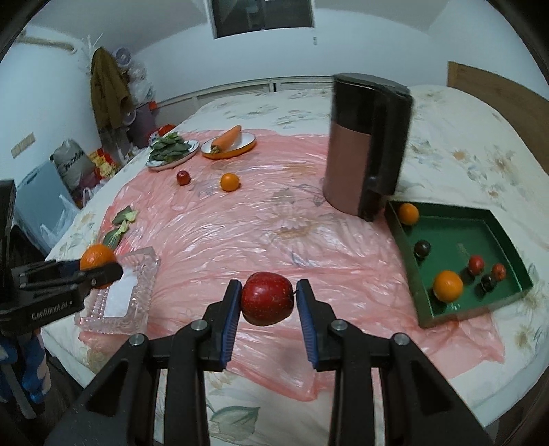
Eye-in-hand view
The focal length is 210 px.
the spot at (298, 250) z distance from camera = 29.6 centimeters.
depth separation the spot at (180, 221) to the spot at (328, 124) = 30.0 centimeters.
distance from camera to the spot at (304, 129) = 64.4 centimeters.
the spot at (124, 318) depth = 21.2 centimeters.
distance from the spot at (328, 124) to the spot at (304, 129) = 10.9 centimeters.
